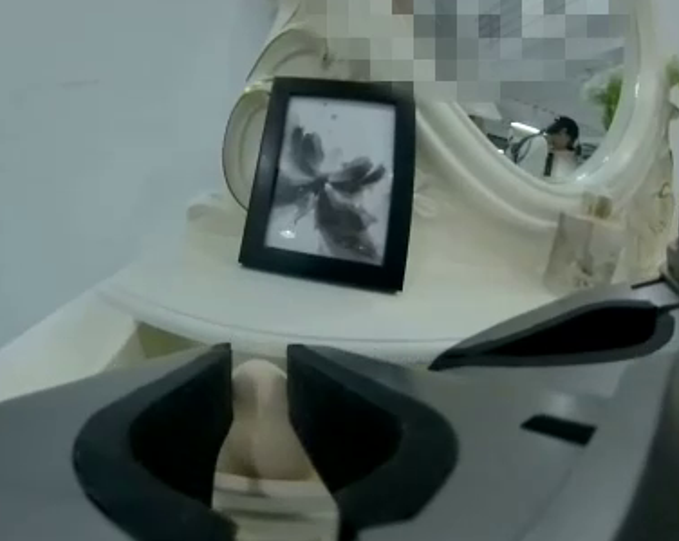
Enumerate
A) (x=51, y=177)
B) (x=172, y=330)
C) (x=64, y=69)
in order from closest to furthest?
(x=172, y=330) → (x=64, y=69) → (x=51, y=177)

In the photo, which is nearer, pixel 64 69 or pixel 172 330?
pixel 172 330

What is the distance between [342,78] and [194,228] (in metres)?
0.19

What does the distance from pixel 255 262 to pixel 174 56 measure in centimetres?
24.7

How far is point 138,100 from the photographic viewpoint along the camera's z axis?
0.21 meters

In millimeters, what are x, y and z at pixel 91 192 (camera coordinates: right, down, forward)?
(-314, -89, 243)

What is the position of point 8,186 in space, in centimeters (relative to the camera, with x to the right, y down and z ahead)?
(-51.6, -10.4, 21.3)

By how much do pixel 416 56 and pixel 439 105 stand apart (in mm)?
46

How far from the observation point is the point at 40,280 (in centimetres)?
28.5

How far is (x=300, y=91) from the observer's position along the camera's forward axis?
0.18 m

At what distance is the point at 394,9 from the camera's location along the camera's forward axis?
175 mm

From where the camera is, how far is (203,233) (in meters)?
0.23

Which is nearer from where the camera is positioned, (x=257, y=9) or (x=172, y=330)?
(x=172, y=330)

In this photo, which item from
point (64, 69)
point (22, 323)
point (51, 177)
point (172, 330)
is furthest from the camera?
point (22, 323)

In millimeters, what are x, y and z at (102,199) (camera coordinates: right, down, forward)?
(-296, -79, 249)

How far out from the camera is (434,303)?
0.20 meters

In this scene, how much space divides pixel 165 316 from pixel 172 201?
0.636ft

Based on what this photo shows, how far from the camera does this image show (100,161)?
230 mm

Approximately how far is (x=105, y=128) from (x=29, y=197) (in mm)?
197

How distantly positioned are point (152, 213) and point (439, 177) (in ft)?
1.02

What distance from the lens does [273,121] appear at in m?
0.18

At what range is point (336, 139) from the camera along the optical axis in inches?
7.47

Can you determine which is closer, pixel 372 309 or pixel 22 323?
pixel 372 309
